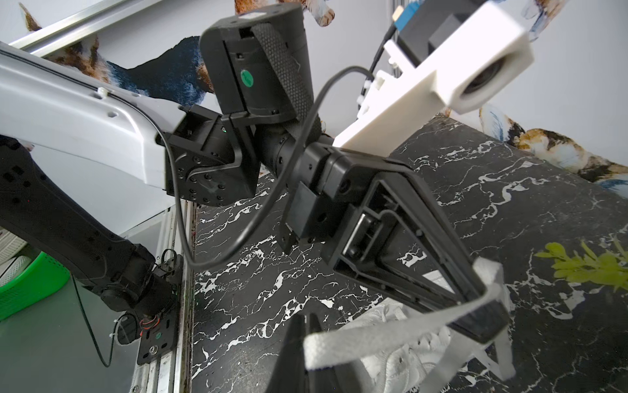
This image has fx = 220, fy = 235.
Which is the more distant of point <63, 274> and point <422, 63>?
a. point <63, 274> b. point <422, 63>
a
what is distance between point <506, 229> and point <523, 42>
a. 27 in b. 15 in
b
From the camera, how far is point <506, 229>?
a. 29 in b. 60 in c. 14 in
c
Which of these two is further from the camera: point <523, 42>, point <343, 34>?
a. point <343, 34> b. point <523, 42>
a
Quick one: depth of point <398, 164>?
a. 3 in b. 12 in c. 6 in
c
